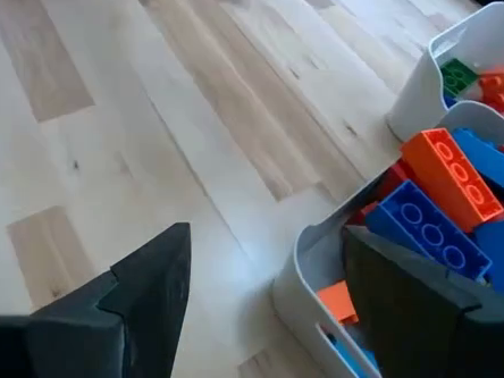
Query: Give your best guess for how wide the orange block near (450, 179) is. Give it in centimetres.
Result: About 3.2 centimetres.
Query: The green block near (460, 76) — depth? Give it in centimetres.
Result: 35.7 centimetres or so.
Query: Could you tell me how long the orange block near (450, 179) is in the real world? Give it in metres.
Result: 0.063 metres, roughly.
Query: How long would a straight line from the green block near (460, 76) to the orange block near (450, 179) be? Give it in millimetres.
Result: Roughly 192 millimetres.
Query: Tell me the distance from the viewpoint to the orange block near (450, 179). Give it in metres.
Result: 0.220 metres from the camera.
